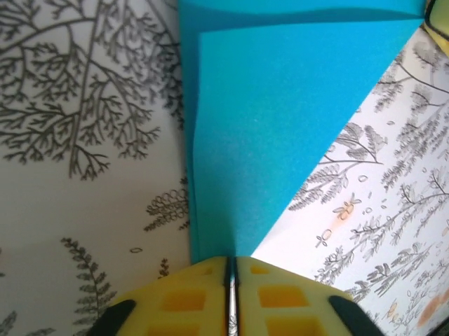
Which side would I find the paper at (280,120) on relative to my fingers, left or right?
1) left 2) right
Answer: 2
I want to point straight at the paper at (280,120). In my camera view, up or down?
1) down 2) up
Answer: 2
